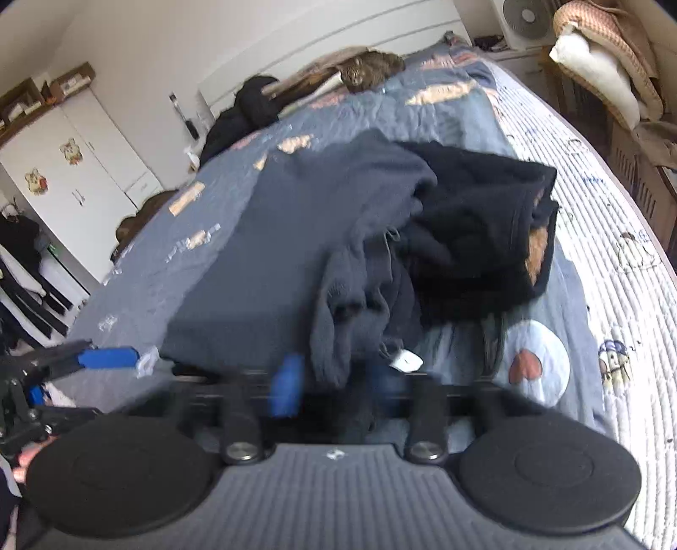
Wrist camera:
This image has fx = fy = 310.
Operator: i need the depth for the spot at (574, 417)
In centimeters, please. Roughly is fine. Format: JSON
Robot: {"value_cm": 13}
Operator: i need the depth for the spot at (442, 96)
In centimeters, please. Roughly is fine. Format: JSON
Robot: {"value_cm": 65}
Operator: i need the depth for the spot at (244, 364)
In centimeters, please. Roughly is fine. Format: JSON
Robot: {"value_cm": 20}
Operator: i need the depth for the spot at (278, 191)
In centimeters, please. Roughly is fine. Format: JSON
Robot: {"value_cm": 33}
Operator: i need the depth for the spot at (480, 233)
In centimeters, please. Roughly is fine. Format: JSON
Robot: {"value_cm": 20}
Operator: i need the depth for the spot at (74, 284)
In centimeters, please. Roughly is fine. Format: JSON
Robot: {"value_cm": 200}
